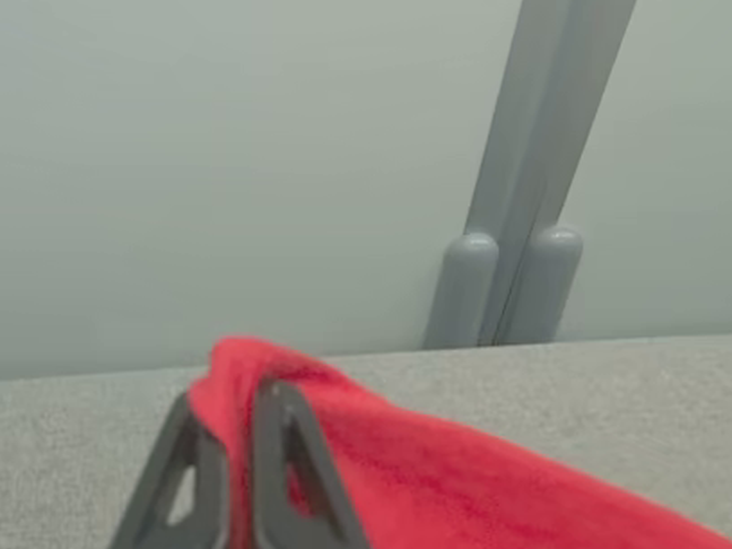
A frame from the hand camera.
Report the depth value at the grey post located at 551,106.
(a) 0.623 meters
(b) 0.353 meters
a
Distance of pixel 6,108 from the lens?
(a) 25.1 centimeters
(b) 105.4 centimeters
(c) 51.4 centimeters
c
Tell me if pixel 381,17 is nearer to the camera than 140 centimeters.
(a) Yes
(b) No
a
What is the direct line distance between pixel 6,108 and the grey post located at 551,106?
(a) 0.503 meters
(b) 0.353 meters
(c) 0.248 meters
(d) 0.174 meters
b
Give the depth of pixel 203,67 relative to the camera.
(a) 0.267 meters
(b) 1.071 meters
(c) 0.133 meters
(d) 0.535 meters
d
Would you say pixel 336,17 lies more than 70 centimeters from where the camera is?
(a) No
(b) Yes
a
